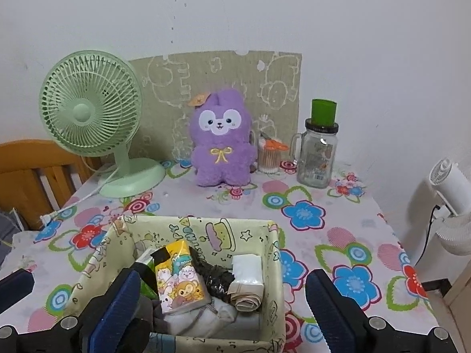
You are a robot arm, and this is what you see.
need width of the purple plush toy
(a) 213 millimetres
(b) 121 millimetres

b

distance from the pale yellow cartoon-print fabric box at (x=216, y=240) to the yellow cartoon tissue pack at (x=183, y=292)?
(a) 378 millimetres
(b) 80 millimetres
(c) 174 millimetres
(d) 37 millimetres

b

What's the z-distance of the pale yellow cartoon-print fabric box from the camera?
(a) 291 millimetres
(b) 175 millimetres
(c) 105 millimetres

a

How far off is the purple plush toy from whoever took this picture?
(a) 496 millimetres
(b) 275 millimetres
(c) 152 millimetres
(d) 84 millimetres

a

